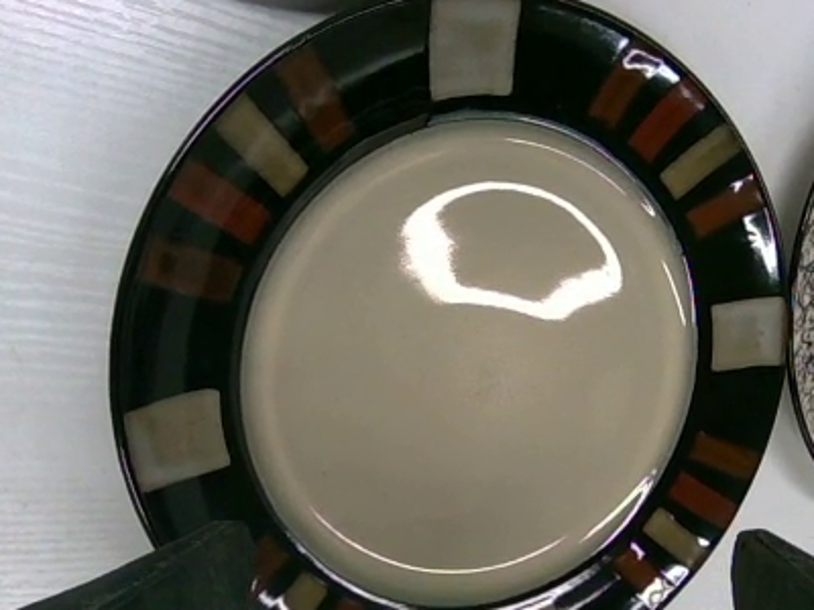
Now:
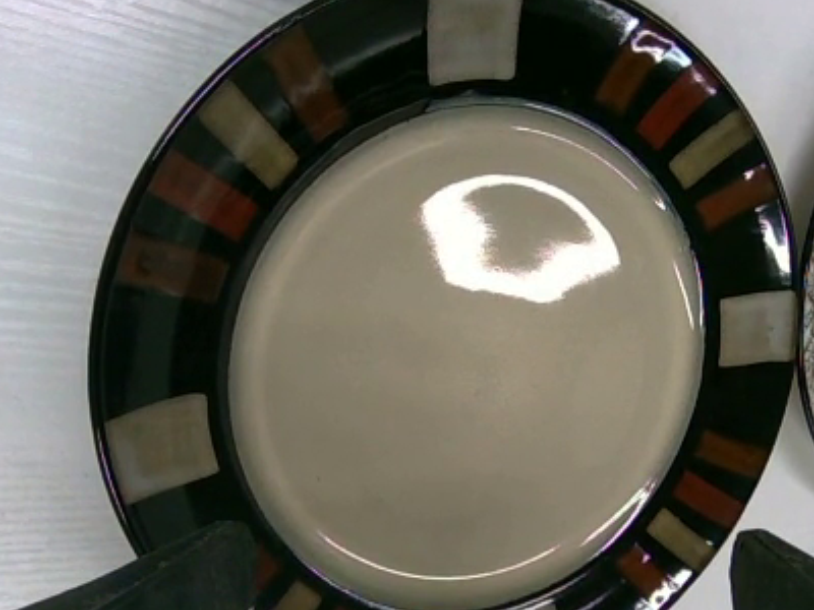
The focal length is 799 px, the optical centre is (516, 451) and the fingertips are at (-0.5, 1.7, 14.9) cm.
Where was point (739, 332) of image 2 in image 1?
[731, 337]
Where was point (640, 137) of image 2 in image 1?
[631, 149]
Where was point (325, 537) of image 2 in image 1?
[332, 528]
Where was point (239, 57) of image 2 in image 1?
[253, 73]
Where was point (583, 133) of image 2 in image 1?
[576, 145]
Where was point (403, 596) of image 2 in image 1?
[407, 589]
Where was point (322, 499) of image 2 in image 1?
[328, 493]
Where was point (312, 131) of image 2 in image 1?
[321, 142]
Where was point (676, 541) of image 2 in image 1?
[672, 541]
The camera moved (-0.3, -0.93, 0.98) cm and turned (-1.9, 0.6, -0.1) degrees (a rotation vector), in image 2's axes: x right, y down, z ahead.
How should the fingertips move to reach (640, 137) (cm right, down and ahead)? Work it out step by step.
In image 1: (631, 149)
Lens distortion: small
With the camera's turn undone = (631, 149) rotated by (1.9, -0.6, 0.1) degrees = (624, 119)
Shift in y = 119 - 137 = -18 px
Pixels from centre = 119 - 451 = -332 px
Depth = (focal length · move down - pixels from centre · move ahead) / shift = (799 · (-0.93) - (-332) · 0.98) / (-18) = (-743.07 - (-325.36)) / (-18) = -417.71 / (-18) = 23.2 cm
Right of the camera = (x - centre x) · depth / focal length = (640 - 516) · 23.2 / 799 = 3.6 cm
Down from the camera = (y - centre y) · depth / focal length = (137 - 451) · 23.2 / 799 = -9.1 cm
From the fingertips = (right, down, depth) - fingertips = (3.6, -9.1, 23.2) - (-0.5, 1.7, 14.9) = (4.1, -10.8, 8.3) cm
Would closing now pinch that exact spot? no
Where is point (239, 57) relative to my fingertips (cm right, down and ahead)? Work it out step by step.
In image 1: (253, 73)
Lens distortion: small
With the camera's turn undone = (253, 73) rotated by (1.9, -0.6, 0.1) degrees = (240, 38)
Shift in y = 38 - 57 = -19 px
Pixels from centre = 38 - 451 = -413 px
Depth = (focal length · move down - pixels from centre · move ahead) / shift = (799 · (-0.93) - (-413) · 0.98) / (-19) = (-743.07 - (-404.74)) / (-19) = -338.33 / (-19) = 17.8 cm
Right of the camera ≈ -6.3 cm
Down from the camera ≈ -8.9 cm
From the fingertips = (right, down, depth) - fingertips = (-6.3, -8.9, 17.8) - (-0.5, 1.7, 14.9) = (-5.8, -10.6, 2.9) cm
Would closing now pinch that exact spot? no
